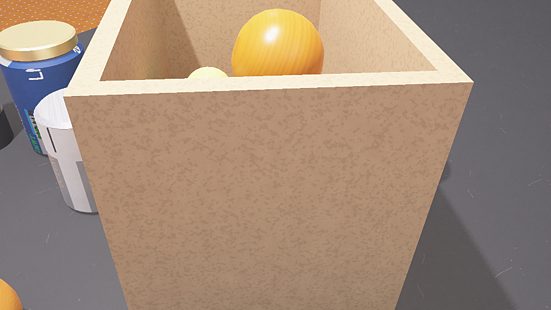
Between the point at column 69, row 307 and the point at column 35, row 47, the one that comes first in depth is the point at column 69, row 307.
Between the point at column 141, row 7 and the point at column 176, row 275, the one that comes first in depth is the point at column 176, row 275.
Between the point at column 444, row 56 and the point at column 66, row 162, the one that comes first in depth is the point at column 444, row 56.
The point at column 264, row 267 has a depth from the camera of twenty-nine centimetres.
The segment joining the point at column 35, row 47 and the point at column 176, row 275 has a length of twenty-nine centimetres.
